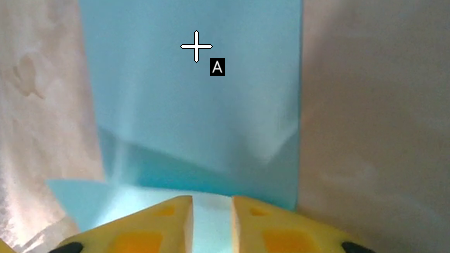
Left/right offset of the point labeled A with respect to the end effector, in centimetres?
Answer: left 0.5 centimeters
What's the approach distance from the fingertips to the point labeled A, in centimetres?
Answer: 2.3 centimeters
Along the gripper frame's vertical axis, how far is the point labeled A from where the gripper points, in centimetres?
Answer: up 4.5 centimeters
